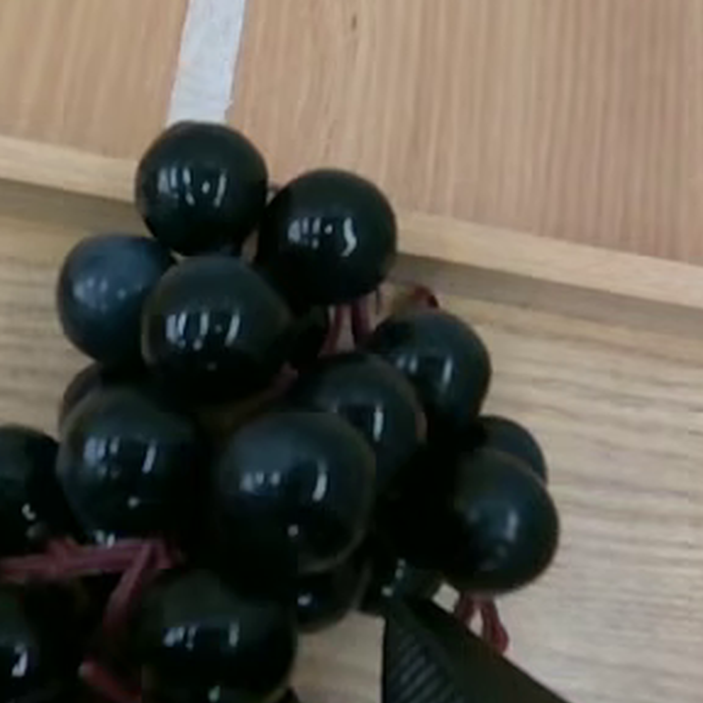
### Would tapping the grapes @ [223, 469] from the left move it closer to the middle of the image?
yes

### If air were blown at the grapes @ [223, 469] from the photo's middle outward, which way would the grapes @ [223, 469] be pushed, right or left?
left

